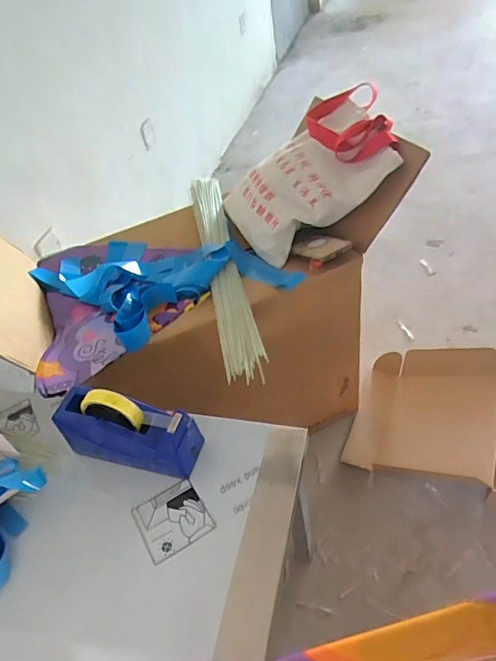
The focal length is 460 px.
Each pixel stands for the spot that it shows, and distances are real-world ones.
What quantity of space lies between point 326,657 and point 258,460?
261 millimetres

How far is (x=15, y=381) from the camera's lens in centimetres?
100.6

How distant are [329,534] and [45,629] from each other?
24.69 inches

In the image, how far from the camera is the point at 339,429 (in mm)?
1175

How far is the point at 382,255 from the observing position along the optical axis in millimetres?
1595

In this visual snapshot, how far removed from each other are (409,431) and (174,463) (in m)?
0.71

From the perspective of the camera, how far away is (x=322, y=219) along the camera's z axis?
89.6cm

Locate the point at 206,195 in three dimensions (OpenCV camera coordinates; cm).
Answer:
(-10.2, -32.7, 113.1)

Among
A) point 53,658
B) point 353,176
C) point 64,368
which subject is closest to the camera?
point 53,658

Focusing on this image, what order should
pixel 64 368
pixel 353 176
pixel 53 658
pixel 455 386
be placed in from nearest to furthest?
1. pixel 53 658
2. pixel 64 368
3. pixel 353 176
4. pixel 455 386

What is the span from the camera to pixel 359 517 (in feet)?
3.32

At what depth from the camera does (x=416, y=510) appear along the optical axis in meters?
1.00

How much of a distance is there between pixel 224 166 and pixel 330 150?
1378 mm

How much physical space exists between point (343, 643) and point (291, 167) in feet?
2.46

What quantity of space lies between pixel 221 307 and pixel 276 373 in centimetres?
29.5

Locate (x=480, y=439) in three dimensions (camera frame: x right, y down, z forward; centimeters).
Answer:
(53.6, 25.3, 107.3)

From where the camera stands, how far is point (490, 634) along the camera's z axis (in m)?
0.41

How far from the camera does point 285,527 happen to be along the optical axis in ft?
1.99

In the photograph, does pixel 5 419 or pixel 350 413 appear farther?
pixel 350 413

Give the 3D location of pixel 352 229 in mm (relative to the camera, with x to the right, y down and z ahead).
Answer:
(202, -197, 913)

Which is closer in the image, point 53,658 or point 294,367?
point 53,658

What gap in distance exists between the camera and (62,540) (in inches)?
24.67

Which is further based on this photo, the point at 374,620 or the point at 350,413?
the point at 350,413
